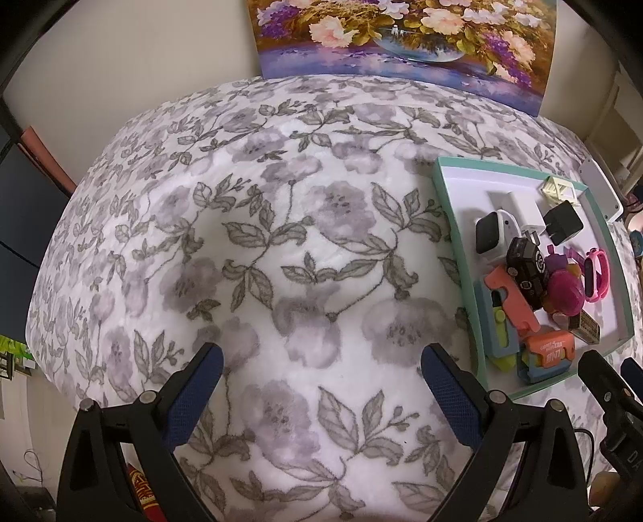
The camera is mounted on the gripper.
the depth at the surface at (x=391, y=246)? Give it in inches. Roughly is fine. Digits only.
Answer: 8
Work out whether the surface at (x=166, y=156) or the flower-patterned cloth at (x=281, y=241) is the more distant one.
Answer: surface at (x=166, y=156)
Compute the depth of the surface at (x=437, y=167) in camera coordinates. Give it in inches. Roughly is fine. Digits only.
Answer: 8
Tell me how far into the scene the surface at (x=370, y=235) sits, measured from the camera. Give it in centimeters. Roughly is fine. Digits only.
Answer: 21
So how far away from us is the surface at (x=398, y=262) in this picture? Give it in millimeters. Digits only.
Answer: 202
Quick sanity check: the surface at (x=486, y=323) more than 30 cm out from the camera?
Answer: Nope.
